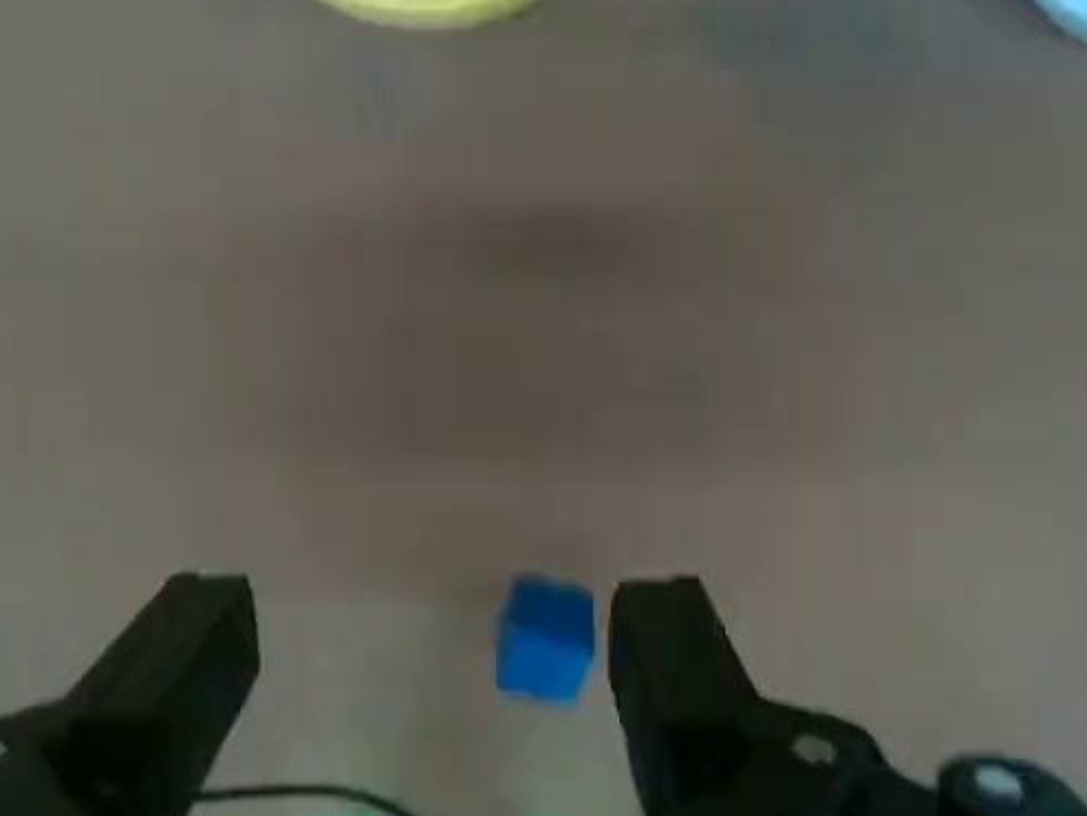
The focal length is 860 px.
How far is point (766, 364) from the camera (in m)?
0.446
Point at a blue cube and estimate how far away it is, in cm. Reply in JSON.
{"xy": [547, 616], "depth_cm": 51.0}
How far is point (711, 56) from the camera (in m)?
0.379
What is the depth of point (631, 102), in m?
0.390
